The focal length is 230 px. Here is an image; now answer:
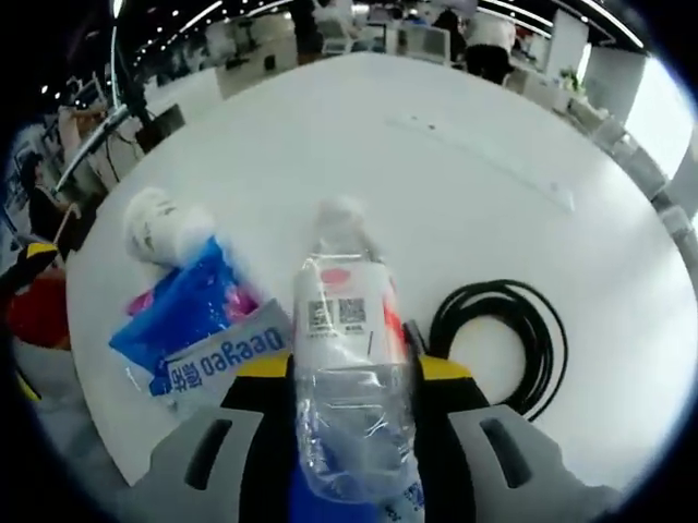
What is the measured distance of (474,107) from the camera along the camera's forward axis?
0.344 m

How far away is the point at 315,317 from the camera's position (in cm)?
9.3

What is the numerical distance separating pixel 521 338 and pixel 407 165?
199mm

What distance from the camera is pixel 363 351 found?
0.280 feet

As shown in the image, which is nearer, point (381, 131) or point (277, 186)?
point (277, 186)

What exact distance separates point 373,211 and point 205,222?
0.135 metres

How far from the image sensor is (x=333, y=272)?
0.104m

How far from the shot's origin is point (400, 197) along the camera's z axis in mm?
204

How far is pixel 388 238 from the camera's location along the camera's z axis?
0.181 m

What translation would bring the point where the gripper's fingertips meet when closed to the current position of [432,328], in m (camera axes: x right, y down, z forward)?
(0.038, -0.011, 0.007)

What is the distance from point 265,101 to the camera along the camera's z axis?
0.367 meters

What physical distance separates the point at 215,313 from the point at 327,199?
0.135 m

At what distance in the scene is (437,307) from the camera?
0.494ft

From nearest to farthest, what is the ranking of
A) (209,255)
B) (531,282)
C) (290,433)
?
(290,433)
(209,255)
(531,282)

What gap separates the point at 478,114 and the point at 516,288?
0.347 m

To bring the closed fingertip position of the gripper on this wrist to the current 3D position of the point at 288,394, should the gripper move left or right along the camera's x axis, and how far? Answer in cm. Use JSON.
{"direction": "left", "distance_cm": 3.6}

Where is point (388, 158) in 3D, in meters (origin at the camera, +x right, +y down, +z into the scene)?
(0.038, -0.109, 0.237)

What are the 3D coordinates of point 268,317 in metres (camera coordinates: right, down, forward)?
(-0.050, 0.036, 0.127)

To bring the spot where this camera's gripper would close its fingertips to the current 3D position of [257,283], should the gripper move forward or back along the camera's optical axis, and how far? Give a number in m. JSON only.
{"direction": "forward", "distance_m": 0.036}

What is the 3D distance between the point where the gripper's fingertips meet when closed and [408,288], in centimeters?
5.3

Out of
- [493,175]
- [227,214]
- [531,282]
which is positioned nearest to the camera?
[531,282]

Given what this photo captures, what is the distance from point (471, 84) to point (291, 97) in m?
0.494

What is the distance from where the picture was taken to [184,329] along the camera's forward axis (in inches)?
4.83

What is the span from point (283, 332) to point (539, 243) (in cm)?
23.7

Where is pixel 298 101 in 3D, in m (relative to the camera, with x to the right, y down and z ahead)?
(-0.102, -0.284, 0.346)

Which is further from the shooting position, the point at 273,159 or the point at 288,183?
the point at 273,159

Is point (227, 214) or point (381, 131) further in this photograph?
point (381, 131)
